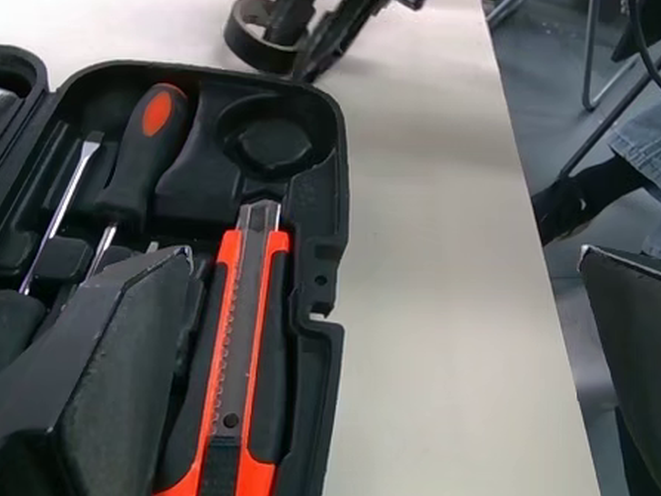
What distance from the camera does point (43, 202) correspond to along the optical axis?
9.92 inches

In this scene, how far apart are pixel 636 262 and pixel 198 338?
16.3 centimetres

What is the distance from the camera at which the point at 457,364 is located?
242 mm

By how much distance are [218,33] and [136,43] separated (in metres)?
0.049

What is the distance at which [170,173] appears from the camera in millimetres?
257

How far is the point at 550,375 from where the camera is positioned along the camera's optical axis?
0.798ft

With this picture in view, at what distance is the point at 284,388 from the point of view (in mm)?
204

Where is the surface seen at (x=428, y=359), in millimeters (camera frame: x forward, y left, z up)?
(243, -40, -46)

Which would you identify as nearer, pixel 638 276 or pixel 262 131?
pixel 638 276

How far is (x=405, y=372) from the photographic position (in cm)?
23.8

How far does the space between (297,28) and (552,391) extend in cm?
23.3

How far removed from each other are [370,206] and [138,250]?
0.114 m

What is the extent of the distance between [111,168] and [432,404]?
0.176 m

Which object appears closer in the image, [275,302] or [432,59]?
[275,302]

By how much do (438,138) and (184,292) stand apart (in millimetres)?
250

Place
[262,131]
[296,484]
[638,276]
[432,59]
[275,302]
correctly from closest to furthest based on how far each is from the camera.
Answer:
[638,276] < [296,484] < [275,302] < [262,131] < [432,59]

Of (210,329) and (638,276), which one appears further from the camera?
(210,329)

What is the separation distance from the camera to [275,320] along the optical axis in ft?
0.724

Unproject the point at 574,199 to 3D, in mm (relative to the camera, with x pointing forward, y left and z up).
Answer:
(952, -402, 81)

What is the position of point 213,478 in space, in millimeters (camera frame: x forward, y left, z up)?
(181, 36, -71)

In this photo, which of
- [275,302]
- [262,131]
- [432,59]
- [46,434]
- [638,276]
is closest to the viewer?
[46,434]

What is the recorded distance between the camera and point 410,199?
296 millimetres

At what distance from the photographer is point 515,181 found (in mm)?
312
